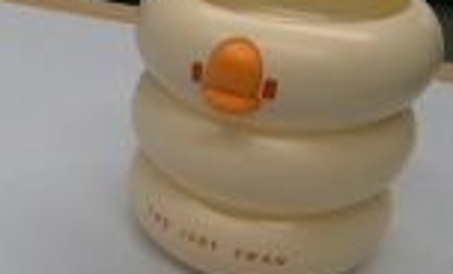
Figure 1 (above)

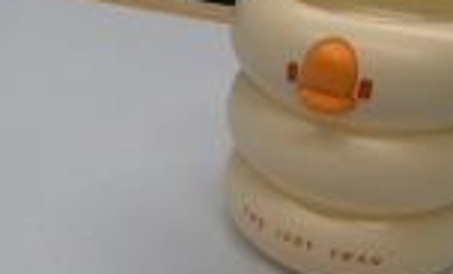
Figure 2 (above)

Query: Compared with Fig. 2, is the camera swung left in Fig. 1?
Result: No
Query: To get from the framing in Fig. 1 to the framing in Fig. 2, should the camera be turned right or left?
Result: Left
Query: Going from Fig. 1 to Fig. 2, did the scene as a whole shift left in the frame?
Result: No
